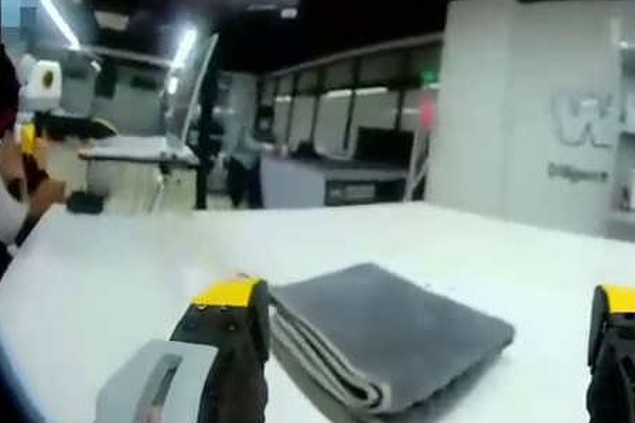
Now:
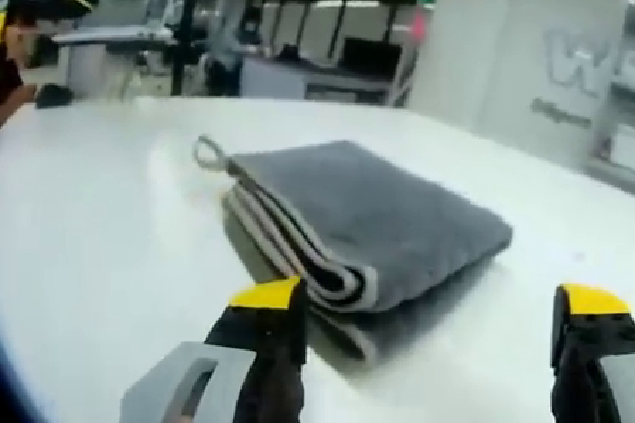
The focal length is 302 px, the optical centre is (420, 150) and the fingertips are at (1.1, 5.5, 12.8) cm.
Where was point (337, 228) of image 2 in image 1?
[360, 349]
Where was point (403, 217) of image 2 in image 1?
[414, 333]
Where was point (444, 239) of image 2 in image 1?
[448, 350]
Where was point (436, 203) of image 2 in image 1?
[443, 316]
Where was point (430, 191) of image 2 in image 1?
[438, 305]
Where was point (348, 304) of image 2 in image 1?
[372, 408]
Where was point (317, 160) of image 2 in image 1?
[342, 285]
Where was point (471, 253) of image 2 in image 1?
[473, 358]
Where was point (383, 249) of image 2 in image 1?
[397, 365]
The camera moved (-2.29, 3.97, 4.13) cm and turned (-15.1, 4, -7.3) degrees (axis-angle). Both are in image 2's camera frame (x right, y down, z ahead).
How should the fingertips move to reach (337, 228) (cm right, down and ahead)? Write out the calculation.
In image 1: (360, 349)
Lens distortion: too large to triangulate
Depth by eye ≈ 15.2 cm
Right of the camera ≈ -4.4 cm
Down from the camera ≈ 4.1 cm
From the fingertips = (right, down, depth) - fingertips = (-4.4, 4.1, 15.2) - (1.1, 5.5, 12.8) = (-5.5, -1.4, 2.4) cm
Between the fingers? no
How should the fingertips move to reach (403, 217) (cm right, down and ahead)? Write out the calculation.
In image 1: (414, 333)
Lens distortion: too large to triangulate
Depth by eye ≈ 18.9 cm
Right of the camera = (x - centre x) * depth / focal length = (403 - 420) * 18.9 / 302 = -1.1 cm
Down from the camera = (y - centre y) * depth / focal length = (217 - 150) * 18.9 / 302 = 4.2 cm
From the fingertips = (right, down, depth) - fingertips = (-1.1, 4.2, 18.9) - (1.1, 5.5, 12.8) = (-2.2, -1.3, 6.1) cm
Between the fingers? no
